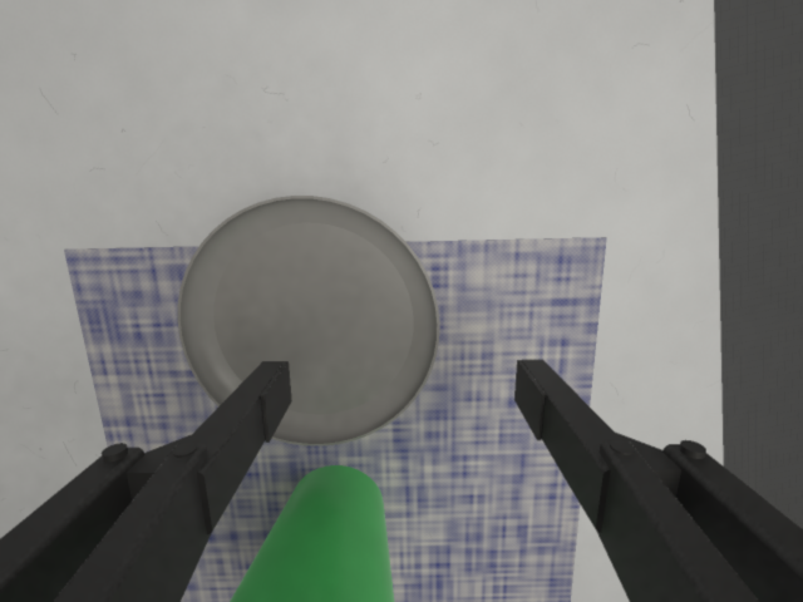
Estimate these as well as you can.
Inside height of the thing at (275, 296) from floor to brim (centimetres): 1.1
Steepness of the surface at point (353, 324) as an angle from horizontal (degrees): 0
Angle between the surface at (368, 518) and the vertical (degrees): 7
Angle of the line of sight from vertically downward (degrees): 14
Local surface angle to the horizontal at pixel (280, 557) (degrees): 82
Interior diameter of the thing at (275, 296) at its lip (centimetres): 13.5
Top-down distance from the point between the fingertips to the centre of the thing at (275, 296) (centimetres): 4.9
